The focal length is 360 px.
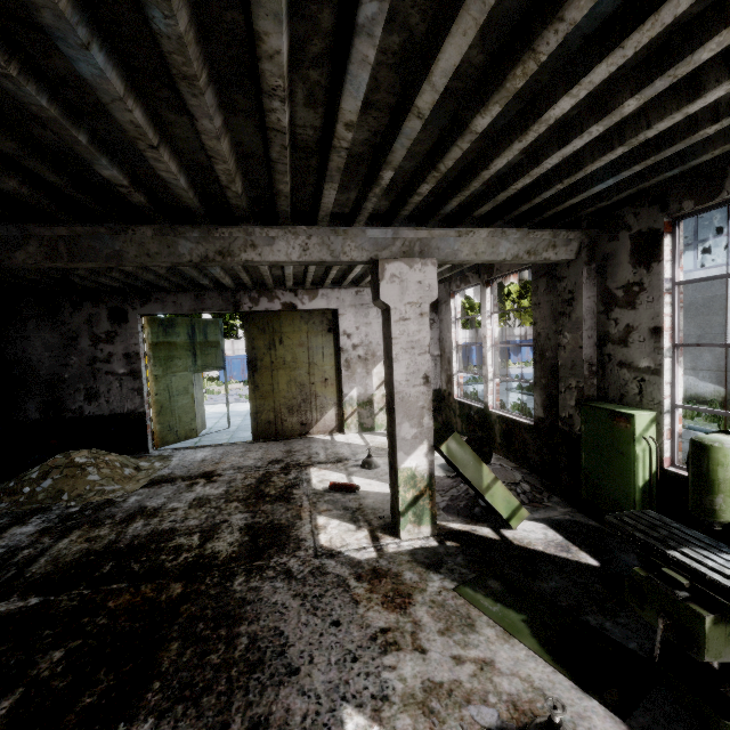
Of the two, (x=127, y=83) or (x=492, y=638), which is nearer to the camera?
(x=127, y=83)

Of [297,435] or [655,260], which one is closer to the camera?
[655,260]

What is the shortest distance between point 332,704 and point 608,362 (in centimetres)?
541

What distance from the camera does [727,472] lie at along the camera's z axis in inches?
101

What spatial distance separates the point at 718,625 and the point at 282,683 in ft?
10.7

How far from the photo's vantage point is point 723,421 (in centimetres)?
1004

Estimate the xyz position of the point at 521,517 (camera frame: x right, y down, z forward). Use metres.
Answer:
(2.28, 2.21, 5.31)

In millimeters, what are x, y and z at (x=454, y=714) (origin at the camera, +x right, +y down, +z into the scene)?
(675, 2636, 2752)

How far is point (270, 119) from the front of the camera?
269 centimetres

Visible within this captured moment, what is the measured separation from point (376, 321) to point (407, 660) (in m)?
9.02

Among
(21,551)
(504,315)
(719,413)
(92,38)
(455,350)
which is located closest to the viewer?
(92,38)

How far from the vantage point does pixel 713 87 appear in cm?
259

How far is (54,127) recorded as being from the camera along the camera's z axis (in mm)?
2660

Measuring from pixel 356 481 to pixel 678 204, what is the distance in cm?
657

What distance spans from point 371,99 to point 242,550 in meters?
5.48

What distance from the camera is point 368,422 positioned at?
1144 centimetres

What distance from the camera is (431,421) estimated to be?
5.18m

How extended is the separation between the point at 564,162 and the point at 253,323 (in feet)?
29.2

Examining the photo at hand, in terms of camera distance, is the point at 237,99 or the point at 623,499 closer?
the point at 237,99

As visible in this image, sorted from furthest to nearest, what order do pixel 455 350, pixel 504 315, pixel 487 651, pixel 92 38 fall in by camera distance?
pixel 504 315, pixel 455 350, pixel 487 651, pixel 92 38

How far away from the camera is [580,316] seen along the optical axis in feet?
18.5

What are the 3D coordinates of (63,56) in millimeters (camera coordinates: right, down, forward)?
(-1852, -1894, 2240)

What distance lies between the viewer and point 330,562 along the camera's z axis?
15.5 feet
